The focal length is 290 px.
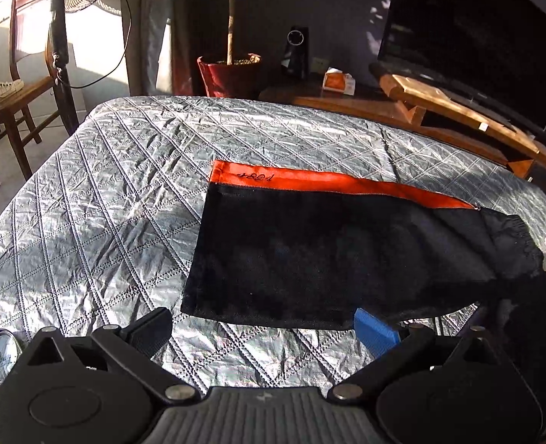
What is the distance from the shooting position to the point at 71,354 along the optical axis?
0.063 m

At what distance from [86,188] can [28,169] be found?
2.962ft

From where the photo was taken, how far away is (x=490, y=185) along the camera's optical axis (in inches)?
20.20

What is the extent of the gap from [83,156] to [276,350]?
18.06 inches

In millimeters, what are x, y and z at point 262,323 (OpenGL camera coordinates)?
(-10, -95, -255)

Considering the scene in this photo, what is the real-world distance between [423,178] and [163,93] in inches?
41.30

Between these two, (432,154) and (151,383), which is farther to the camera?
(432,154)

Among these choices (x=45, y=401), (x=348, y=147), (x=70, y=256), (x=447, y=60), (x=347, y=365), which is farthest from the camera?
(x=447, y=60)

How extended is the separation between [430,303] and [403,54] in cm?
106.7

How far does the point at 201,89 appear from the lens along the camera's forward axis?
114.7 centimetres

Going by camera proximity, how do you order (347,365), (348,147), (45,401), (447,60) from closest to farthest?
(45,401) < (347,365) < (348,147) < (447,60)

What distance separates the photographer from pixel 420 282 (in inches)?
12.02

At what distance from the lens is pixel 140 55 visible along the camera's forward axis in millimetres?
932

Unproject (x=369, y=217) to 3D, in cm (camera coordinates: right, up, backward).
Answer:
(13.0, 0.7, -37.0)

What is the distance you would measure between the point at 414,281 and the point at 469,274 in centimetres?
10.5

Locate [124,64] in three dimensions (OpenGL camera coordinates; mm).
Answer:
(-583, 645, -898)

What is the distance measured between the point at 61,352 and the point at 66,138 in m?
1.659

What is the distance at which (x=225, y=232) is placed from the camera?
1.077 ft

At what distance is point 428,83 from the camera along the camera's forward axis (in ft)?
3.381

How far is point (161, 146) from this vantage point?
44.6cm

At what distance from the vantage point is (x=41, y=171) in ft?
1.279

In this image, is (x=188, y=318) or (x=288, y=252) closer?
(x=188, y=318)

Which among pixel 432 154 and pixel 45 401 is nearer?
pixel 45 401
